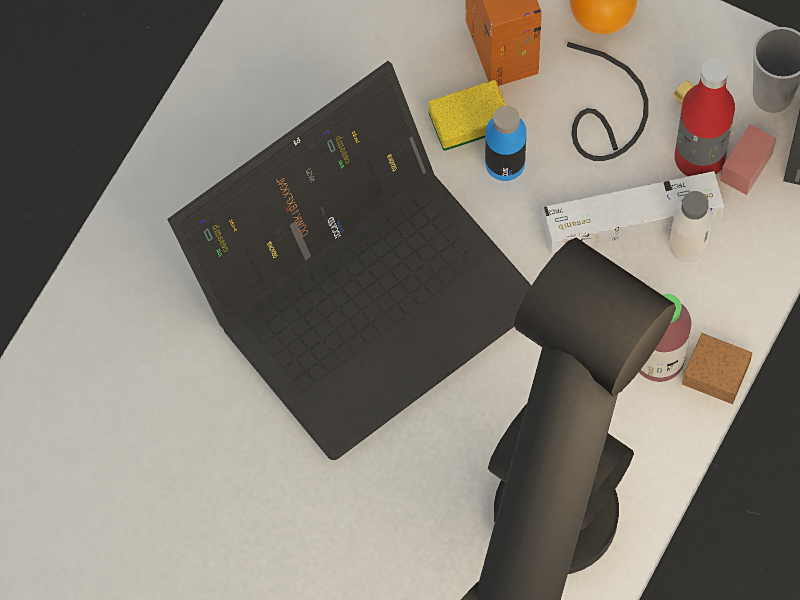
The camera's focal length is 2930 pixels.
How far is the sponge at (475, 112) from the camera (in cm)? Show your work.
Real size ≈ 8.8 cm
Endpoints: (434, 126), (504, 103)
Size in pixels = √((504 − 434)² + (126 − 103)²) = 74 px
Distance = focal length × real size ÷ size in pixels = 2930 × 8.8 ÷ 74 = 348.4 cm
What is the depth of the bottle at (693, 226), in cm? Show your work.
Real size ≈ 4.3 cm
Endpoints: (672, 223), (709, 229)
Size in pixels = √((709 − 672)² + (229 − 223)²) = 37 px
Distance = focal length × real size ÷ size in pixels = 2930 × 4.3 ÷ 37 = 340.5 cm
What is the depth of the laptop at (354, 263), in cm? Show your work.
Real size ≈ 33.8 cm
Endpoints: (270, 145), (439, 381)
Size in pixels = √((439 − 270)² + (381 − 145)²) = 290 px
Distance = focal length × real size ÷ size in pixels = 2930 × 33.8 ÷ 290 = 341.5 cm
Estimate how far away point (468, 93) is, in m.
3.470
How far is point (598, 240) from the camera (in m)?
3.418
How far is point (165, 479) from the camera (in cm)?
333.3
